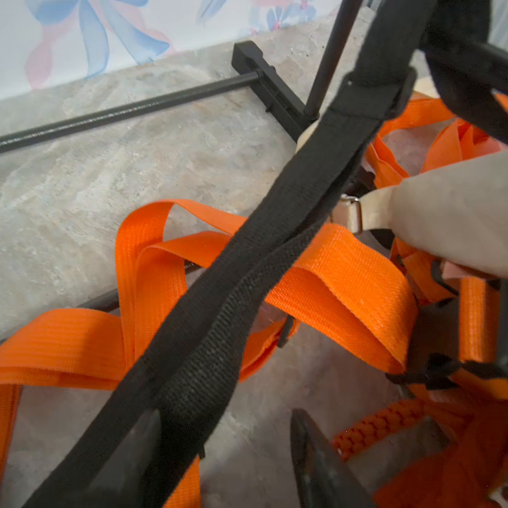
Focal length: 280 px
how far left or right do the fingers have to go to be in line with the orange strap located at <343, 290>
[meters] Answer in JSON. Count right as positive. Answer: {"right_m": 0.058}
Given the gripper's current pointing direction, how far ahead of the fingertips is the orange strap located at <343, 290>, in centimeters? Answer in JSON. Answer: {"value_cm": 5.7}
